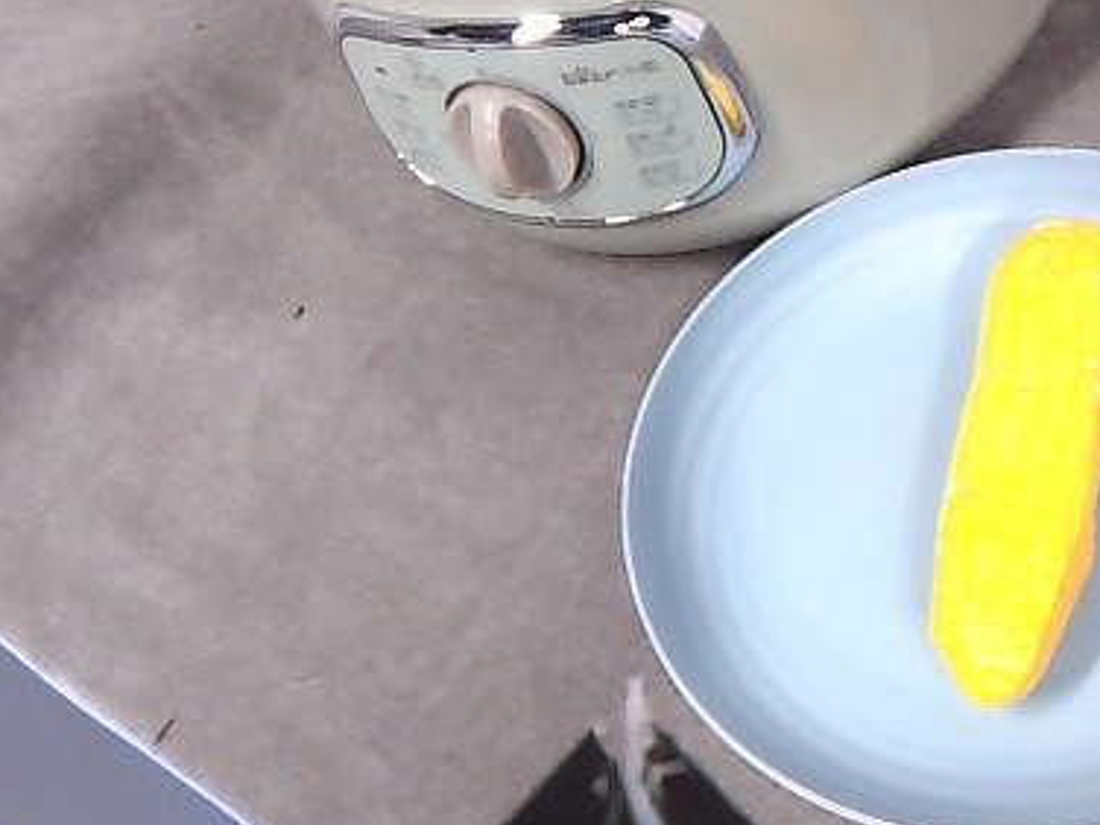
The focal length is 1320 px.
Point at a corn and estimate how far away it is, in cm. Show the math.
Position in the image: (1069, 291)
Opposite edges: (977, 698), (1085, 219)
Span in the image = sqrt((1085 - 977)**2 + (698 - 219)**2) = 491 px
Physical span ~ 12.9 cm
Depth = focal length * physical span / span in the image = 1320 * 12.9 / 491 = 34.7 cm
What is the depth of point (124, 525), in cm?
46.1
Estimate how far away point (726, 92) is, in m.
0.342
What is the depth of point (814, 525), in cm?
37.2
